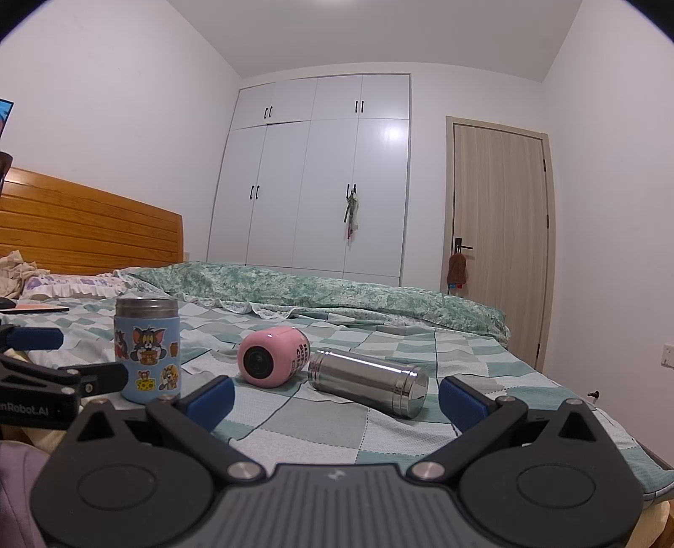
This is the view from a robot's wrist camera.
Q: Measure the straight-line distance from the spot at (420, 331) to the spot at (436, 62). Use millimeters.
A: Close to 2684 millimeters.
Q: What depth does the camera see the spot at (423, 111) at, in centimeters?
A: I'd estimate 224 centimeters.
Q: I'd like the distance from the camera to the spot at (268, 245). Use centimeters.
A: The camera is 256 centimeters from the spot at (268, 245).
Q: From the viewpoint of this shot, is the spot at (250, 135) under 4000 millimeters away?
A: Yes.
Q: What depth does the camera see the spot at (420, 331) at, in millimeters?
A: 1050 millimeters or so.
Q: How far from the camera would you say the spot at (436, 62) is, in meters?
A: Around 2.18 meters.
